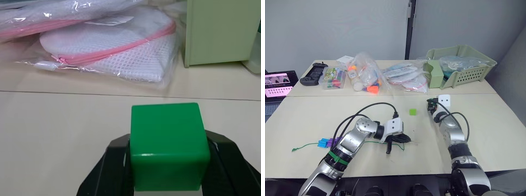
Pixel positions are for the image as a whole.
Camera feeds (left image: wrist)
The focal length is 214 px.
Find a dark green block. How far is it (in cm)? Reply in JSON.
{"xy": [168, 146], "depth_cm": 7.5}
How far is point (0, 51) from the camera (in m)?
0.268
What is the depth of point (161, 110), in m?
0.085
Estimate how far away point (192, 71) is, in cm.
24.6
